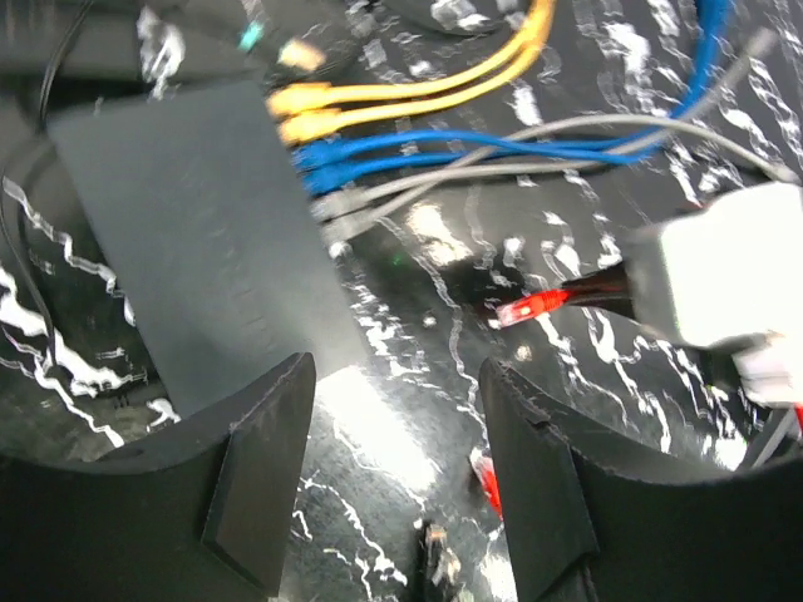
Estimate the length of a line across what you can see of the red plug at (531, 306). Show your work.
True span ≈ 4.8 cm
Edge pixels: (498, 318), (568, 293)
Apparent span = √((568 - 498)² + (318 - 293)²) = 74 px
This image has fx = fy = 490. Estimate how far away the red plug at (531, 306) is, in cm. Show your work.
Depth = focal length × true span / apparent span = 490 × 4.8 / 74 = 31.8 cm
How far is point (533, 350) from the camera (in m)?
0.34
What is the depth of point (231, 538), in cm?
8.0
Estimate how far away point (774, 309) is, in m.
0.15
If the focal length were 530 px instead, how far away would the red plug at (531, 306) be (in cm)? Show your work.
Depth = focal length × true span / apparent span = 530 × 4.8 / 74 = 34.4 cm
